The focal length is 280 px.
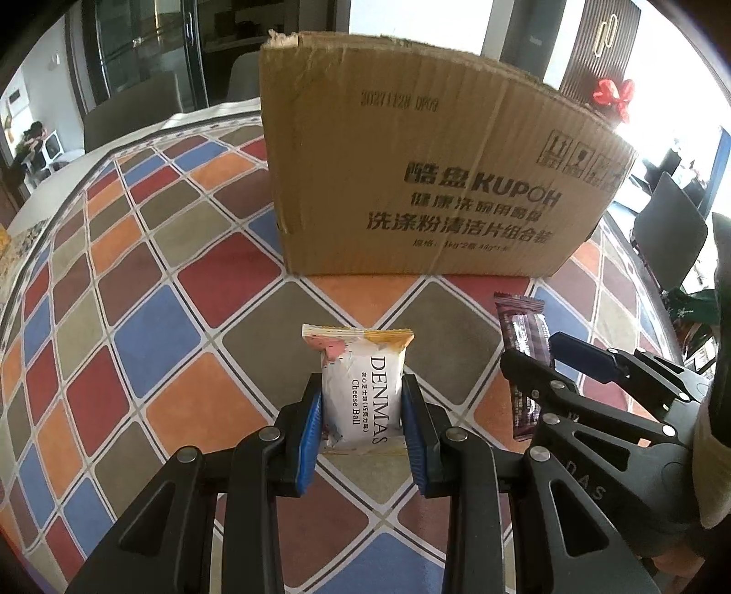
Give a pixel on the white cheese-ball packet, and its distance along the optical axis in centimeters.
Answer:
(361, 389), 10.5 centimeters

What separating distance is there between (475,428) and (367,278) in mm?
124

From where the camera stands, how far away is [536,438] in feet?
0.264

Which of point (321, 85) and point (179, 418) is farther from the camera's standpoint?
point (179, 418)

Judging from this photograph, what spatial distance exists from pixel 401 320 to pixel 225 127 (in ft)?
1.397

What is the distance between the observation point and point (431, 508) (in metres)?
0.125

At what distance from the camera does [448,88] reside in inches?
3.27

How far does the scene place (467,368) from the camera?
17.0 centimetres

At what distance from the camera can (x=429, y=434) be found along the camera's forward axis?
0.081 metres

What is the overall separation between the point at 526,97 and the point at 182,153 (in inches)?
16.65

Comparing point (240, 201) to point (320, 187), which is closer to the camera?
point (320, 187)

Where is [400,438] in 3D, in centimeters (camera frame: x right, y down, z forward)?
(1.5, 5.0, 10.2)

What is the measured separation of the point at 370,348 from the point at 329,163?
85mm

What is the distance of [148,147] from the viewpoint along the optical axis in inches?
12.90

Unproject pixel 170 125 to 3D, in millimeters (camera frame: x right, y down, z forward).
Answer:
(-390, -378, 377)

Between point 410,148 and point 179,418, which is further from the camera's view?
point 179,418

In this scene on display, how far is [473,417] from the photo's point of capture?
0.153 meters

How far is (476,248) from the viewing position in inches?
6.92
